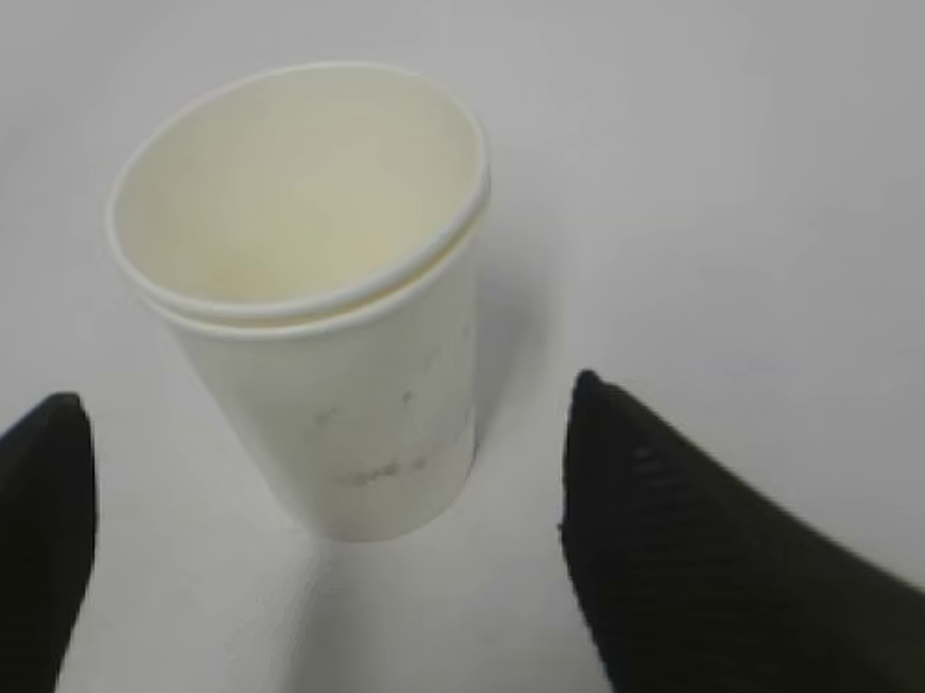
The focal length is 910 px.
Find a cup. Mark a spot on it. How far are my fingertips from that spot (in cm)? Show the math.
Where the fingertips would meet: at (327, 440), depth ≈ 12.1 cm
Cup: at (297, 219), depth ≈ 19.9 cm
Forward = object depth − fingertip depth = 19.9 − 12.1 = 7.8 cm
Right of the fingertips ≈ -0.7 cm
Down from the fingertips ≈ -3.2 cm
Distance = √(forward² + right² + down²) = √(7.8² + (-0.7)² + (-3.2)²) = 8.5 cm
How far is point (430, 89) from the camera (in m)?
0.173
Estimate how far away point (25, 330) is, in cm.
27.5
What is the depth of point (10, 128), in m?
0.371
